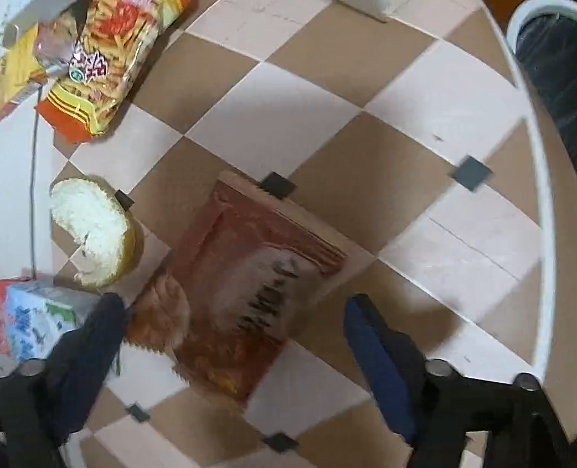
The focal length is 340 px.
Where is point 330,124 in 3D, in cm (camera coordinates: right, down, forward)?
(1.8, -4.4, 13.4)

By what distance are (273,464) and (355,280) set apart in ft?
0.330

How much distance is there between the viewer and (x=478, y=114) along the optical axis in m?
0.119

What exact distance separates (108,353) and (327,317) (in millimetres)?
84

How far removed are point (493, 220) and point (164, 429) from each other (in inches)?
7.33

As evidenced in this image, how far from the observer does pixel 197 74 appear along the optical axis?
0.147 m

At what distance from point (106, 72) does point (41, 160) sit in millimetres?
80

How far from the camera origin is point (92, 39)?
14.3cm

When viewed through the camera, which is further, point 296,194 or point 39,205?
point 39,205

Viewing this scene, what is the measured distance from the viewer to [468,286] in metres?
0.122

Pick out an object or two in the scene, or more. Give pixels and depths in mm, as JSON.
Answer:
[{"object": "red-brown snack wrapper", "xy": [248, 275], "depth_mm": 121}, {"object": "yellow box", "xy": [2, 89], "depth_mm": 173}, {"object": "checkered table", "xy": [348, 98], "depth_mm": 132}, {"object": "orange noodle packet", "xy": [112, 53], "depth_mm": 140}]

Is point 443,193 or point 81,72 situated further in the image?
point 81,72

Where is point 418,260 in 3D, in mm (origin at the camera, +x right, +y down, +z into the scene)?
(51, 11, 127)

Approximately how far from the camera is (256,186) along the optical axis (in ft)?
0.463

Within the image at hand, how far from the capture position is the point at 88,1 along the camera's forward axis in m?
0.140

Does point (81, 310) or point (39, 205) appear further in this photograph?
point (39, 205)

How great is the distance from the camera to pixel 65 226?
152 mm

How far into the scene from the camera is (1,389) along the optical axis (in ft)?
0.172
